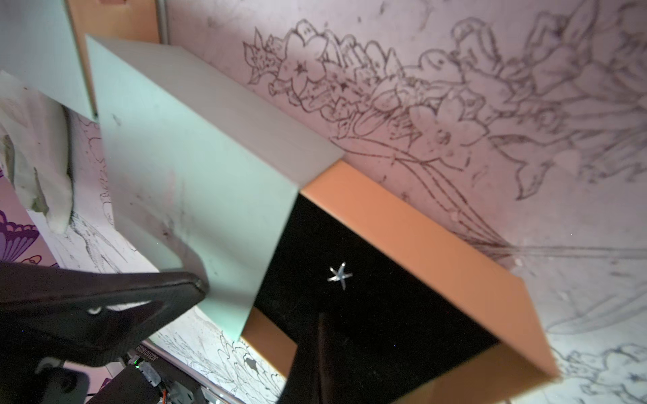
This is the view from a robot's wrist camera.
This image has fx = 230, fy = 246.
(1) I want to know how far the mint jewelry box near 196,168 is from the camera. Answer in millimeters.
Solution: The camera is 75 millimeters from the mint jewelry box near 196,168.
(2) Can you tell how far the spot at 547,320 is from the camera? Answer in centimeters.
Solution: Estimated at 7.8 centimeters.
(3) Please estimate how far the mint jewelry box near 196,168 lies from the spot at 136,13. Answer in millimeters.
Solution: It comes to 72 millimeters.
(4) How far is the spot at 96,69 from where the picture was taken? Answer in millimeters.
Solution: The camera is 80 millimeters from the spot at 96,69.
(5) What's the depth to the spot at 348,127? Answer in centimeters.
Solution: It's roughly 8.4 centimeters from the lens.
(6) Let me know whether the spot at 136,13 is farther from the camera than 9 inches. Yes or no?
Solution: No
